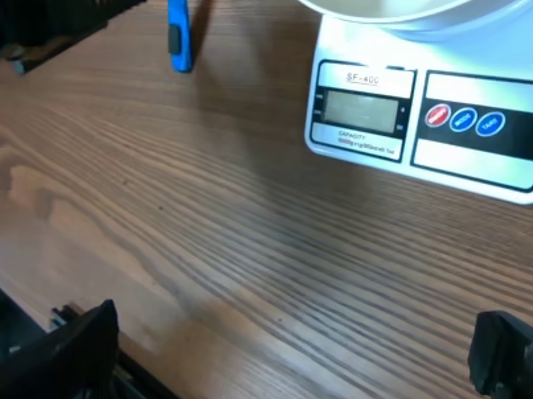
For the fingers to point straight at the scale at pixel x=445, y=112, how much horizontal and vertical travel is needed?
a. 7.9cm right / 0.3cm up b. 7.9cm left / 0.3cm up
=> a
How far in front of the end effector tip, along its axis, is the scale at pixel x=445, y=112?
a. 9.1cm b. 15.9cm
=> b
